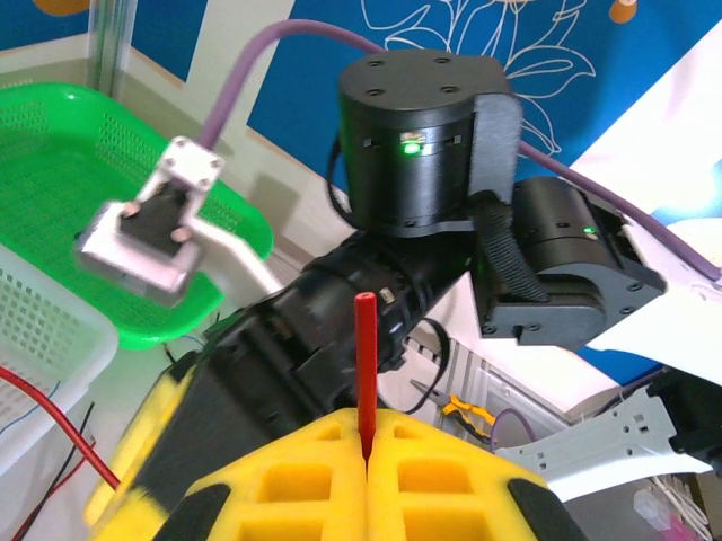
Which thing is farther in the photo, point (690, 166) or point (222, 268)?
point (690, 166)

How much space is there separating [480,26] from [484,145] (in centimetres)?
43.7

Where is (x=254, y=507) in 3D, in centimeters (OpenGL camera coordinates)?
(-1.4, -3.2, -5.9)

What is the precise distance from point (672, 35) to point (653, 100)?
6.8 centimetres

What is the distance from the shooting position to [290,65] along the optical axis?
0.617 m

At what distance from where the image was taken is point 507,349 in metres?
0.793

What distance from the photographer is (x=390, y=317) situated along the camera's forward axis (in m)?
0.193

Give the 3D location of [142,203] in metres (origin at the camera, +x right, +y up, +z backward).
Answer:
(-0.082, 0.025, -0.164)

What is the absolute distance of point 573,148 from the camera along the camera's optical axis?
568 mm

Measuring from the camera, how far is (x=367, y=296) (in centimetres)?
7.2

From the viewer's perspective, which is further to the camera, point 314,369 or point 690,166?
point 690,166

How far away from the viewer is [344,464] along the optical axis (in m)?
0.070

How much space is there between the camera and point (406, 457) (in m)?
0.072

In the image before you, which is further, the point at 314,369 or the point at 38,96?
the point at 38,96

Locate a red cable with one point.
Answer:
[367,361]

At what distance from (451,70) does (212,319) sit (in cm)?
50.4

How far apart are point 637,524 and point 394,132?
0.775 meters

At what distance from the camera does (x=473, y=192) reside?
186mm
